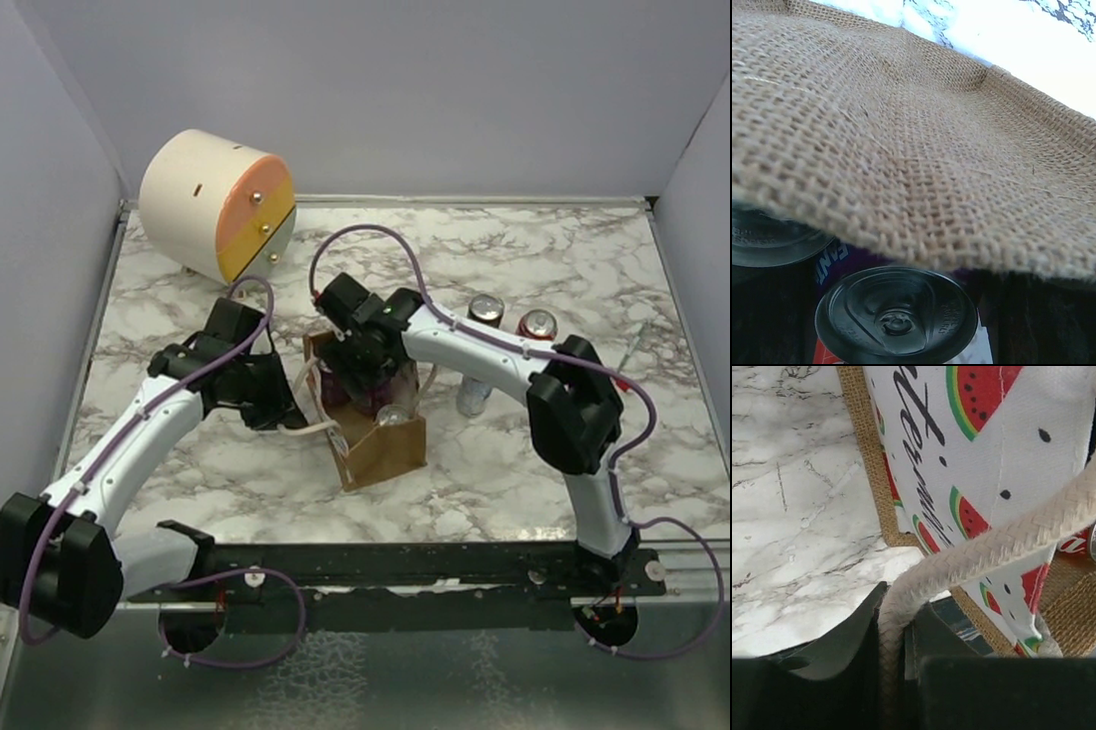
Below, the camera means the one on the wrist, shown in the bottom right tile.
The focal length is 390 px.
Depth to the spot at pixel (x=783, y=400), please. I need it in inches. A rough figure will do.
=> Along the camera's viewing axis, the spot at pixel (x=783, y=400) is 8 in out.
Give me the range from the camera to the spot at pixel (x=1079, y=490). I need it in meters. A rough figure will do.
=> Relative to the camera, the spot at pixel (x=1079, y=490) sits at a depth of 0.08 m.
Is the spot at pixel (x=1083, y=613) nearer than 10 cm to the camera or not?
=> no
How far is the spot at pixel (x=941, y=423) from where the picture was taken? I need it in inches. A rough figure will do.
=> Seen from the camera, the spot at pixel (x=941, y=423) lies at a depth of 5 in.
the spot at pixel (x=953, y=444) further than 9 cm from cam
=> yes
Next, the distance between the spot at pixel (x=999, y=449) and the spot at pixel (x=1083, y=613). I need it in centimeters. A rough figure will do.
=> Measured in 3D, the distance from the spot at pixel (x=999, y=449) to the spot at pixel (x=1083, y=613) is 13 cm.
